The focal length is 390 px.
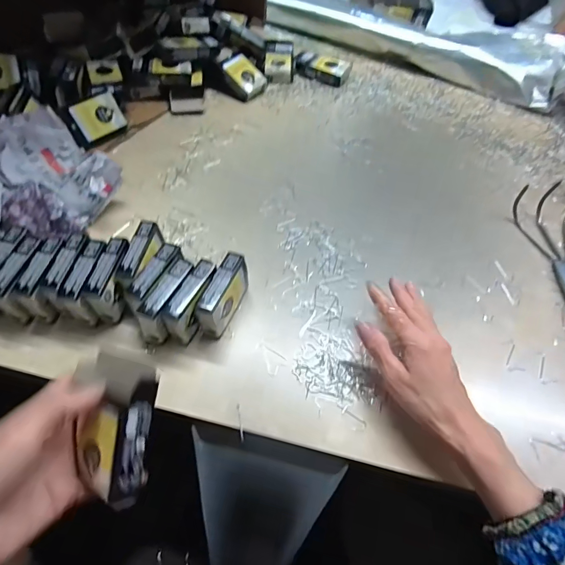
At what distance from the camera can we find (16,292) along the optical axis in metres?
0.370

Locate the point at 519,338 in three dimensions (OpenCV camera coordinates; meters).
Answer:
(0.261, 0.062, 0.430)

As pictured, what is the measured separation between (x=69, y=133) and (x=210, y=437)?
43.5cm

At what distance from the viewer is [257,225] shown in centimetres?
50.5

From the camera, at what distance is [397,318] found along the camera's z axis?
36.7cm

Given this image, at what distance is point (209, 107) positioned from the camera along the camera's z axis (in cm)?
63.4

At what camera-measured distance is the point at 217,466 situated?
0.385 metres

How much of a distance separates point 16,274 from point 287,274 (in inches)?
10.91

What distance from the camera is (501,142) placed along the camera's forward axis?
0.625 meters

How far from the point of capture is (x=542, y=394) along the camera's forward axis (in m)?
0.394

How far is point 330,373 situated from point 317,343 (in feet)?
0.117

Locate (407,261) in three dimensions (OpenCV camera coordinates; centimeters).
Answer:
(15.4, -2.6, 48.2)

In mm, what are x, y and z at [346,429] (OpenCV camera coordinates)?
(60, 138, 366)

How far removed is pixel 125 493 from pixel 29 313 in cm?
22.3

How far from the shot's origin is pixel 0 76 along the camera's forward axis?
545 millimetres

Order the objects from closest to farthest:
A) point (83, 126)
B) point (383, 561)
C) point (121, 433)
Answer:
point (121, 433) → point (83, 126) → point (383, 561)

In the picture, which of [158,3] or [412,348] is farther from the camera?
[158,3]

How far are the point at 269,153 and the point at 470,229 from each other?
11.86 inches

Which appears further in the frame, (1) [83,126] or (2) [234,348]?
(1) [83,126]

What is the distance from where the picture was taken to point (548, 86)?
670 mm

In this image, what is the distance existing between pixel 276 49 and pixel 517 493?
2.411 ft

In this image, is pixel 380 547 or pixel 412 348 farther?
pixel 380 547

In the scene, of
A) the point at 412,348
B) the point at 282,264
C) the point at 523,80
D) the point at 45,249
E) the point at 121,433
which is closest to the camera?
the point at 121,433
